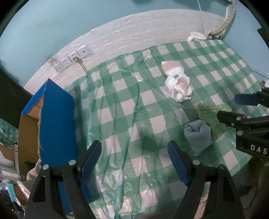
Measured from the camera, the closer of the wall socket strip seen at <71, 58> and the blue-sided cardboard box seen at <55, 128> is the blue-sided cardboard box.
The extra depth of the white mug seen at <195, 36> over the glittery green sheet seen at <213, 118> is 299 mm.
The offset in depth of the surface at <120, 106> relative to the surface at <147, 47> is -452 mm.
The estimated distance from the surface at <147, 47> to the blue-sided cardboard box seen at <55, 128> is 799 mm.
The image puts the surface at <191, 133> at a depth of 149 mm.
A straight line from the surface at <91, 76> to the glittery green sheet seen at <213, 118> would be 331 mm long.
